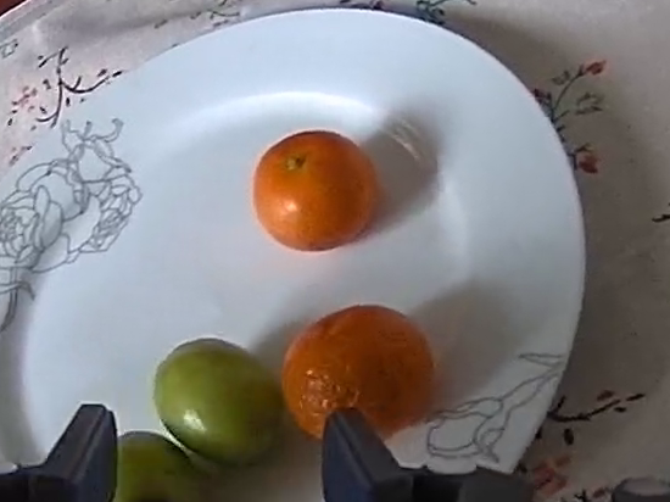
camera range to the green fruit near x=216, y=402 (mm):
207
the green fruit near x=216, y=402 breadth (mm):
34
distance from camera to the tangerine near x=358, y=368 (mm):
190
